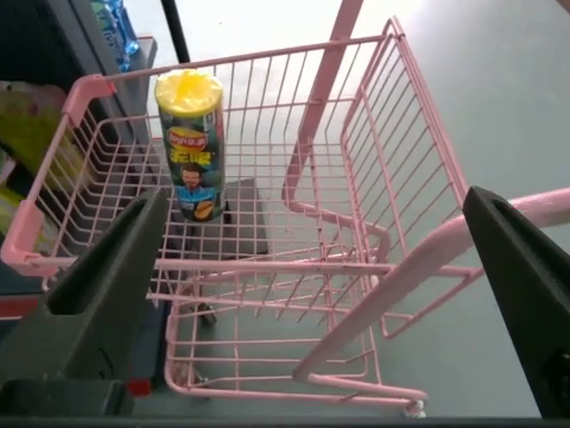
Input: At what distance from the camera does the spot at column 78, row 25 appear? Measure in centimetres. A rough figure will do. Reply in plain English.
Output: From the viewpoint of this photo, the spot at column 78, row 25 is 56 cm away.
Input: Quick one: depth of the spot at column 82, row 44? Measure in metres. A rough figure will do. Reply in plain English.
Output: The spot at column 82, row 44 has a depth from the camera of 0.57 m.
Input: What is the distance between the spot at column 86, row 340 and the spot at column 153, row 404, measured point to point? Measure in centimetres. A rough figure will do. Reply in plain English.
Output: distance from the spot at column 86, row 340 to the spot at column 153, row 404 is roughly 93 cm
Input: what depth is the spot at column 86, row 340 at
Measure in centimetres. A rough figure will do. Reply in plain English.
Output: The spot at column 86, row 340 lies at roughly 7 cm from the camera.
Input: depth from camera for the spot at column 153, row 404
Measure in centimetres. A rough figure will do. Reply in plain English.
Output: Looking through the camera, the spot at column 153, row 404 is about 87 cm away.
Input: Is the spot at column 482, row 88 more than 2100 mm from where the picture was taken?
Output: No.
